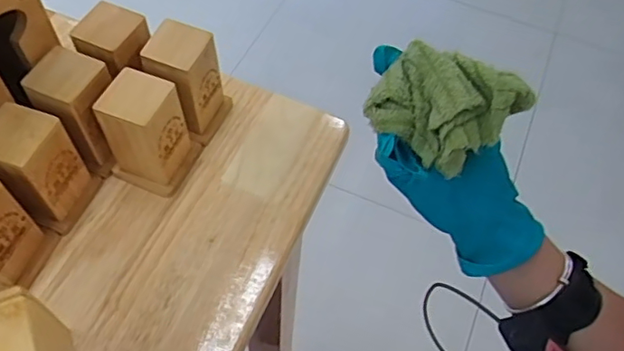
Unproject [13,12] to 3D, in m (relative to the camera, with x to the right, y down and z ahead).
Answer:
(-0.201, -0.110, 0.368)

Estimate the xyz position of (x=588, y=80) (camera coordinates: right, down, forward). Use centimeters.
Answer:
(82.5, -28.5, 163.5)

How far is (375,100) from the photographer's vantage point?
0.348 metres

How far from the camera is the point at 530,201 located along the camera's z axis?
70.94 inches

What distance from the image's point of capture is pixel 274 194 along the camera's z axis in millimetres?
444

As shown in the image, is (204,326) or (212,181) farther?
(212,181)

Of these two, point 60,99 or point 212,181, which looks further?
point 212,181

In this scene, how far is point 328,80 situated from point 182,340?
1538mm

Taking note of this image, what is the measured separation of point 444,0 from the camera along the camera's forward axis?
1717 mm

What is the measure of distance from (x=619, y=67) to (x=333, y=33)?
34.79 inches

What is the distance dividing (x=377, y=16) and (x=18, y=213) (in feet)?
5.072

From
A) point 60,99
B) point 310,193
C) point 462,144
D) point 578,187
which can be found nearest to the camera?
point 462,144

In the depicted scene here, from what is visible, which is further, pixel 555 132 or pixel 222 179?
pixel 555 132

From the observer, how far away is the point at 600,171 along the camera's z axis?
175.4cm

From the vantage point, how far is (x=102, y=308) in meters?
0.388

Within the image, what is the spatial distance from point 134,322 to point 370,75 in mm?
1557

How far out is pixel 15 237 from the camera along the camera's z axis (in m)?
0.372

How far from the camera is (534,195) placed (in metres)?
1.799

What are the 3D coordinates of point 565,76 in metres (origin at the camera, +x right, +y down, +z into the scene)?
(0.750, -0.293, 1.618)

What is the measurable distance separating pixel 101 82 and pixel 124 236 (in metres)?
0.116

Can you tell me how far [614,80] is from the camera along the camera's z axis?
5.428 feet

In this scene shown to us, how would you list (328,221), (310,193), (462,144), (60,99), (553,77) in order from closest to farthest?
1. (462,144)
2. (60,99)
3. (310,193)
4. (328,221)
5. (553,77)

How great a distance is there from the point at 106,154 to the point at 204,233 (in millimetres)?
100
